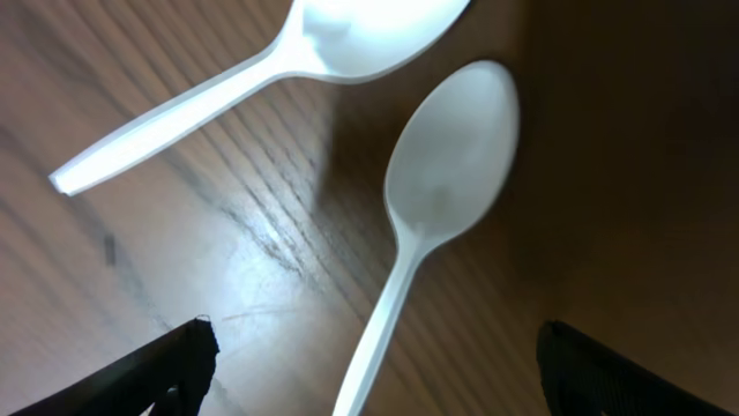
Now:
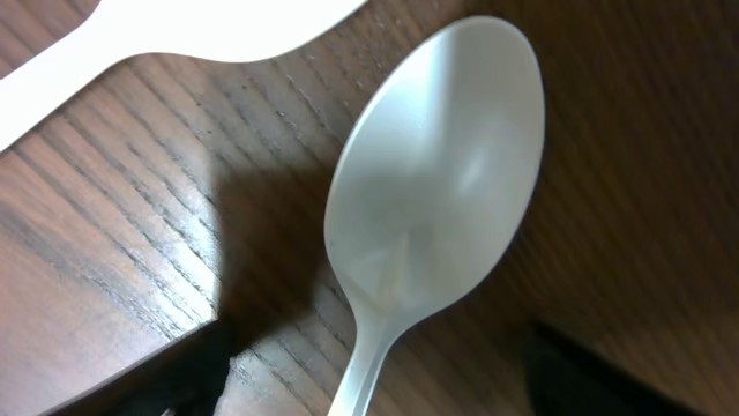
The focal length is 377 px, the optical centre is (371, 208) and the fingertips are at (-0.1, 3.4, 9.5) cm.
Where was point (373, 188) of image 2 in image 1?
[422, 148]
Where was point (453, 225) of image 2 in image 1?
[463, 182]
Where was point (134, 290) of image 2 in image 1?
[253, 220]
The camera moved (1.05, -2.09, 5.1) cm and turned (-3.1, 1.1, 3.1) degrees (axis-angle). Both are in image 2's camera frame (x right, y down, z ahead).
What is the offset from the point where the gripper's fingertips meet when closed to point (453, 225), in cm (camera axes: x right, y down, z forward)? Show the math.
Same point in image 1: (463, 182)
Lens distortion: small
Without the rotation = (463, 182) rotated by (3.1, -1.1, -3.1) degrees = (454, 157)
Disparity in y = 157 - 225 = -68 px
Pixels from centre = 157 - 208 = -51 px
Depth = (focal length * move down - pixels from centre * move ahead) / disparity = (377 * (-2.09) - (-51) * 5.1) / (-68) = (-787.93 - (-260.1)) / (-68) = -527.83 / (-68) = 7.8 cm
Right of the camera = (x - centre x) * depth / focal length = (453 - 371) * 7.8 / 377 = 1.7 cm
Down from the camera = (y - centre y) * depth / focal length = (225 - 208) * 7.8 / 377 = 0.4 cm
From the fingertips = (right, down, depth) - fingertips = (1.7, 0.4, 7.8) - (-0.1, 3.4, 9.5) = (1.8, -3.0, -1.7) cm
Would the fingertips close on that exact spot? no
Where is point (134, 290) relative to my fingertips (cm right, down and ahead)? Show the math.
Same point in image 1: (253, 220)
Lens distortion: small
Without the rotation = (253, 220) rotated by (3.1, -1.1, -3.1) degrees = (245, 206)
Disparity in x = 245 - 134 = 111 px
Pixels from centre = 245 - 371 = -126 px
Depth = (focal length * move right - pixels from centre * move ahead) / disparity = (377 * 1.05 - (-126) * 5.1) / 111 = (395.85 - (-642.6)) / 111 = 1038.45 / 111 = 9.4 cm
Right of the camera = (x - centre x) * depth / focal length = (134 - 371) * 9.4 / 377 = -5.9 cm
Down from the camera = (y - centre y) * depth / focal length = (290 - 208) * 9.4 / 377 = 2.0 cm
From the fingertips = (right, down, depth) - fingertips = (-5.9, 2.0, 9.4) - (-0.1, 3.4, 9.5) = (-5.8, -1.4, -0.1) cm
Would the fingertips close on that exact spot? no
